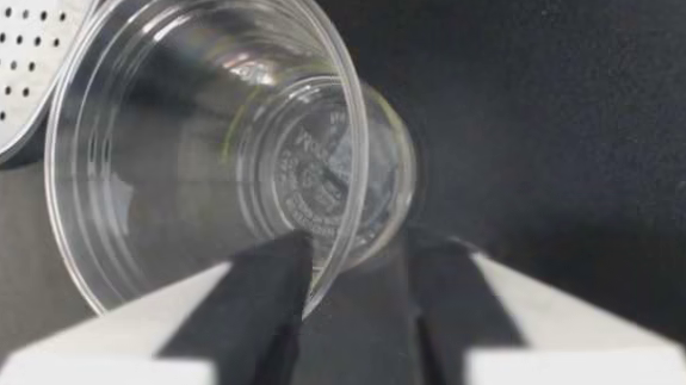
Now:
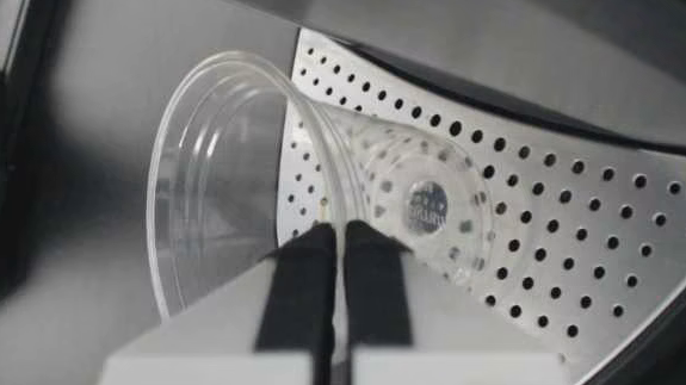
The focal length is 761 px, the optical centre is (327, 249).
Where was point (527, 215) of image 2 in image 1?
out of view
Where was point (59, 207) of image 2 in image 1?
out of view
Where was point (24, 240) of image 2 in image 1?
out of view
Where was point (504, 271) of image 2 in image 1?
[4, 35]
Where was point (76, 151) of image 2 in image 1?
out of view
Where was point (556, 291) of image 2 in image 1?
[38, 42]
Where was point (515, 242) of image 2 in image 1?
[10, 10]
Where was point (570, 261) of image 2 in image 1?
[44, 15]
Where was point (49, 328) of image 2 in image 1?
out of view
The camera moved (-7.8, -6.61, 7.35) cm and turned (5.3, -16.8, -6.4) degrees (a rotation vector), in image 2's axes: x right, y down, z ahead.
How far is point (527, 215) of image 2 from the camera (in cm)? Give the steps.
Match in image 1: out of view, so can't triangulate
Depth: about 22.8 cm
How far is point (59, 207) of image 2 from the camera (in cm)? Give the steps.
Match in image 1: out of view, so can't triangulate
Depth: about 50.8 cm
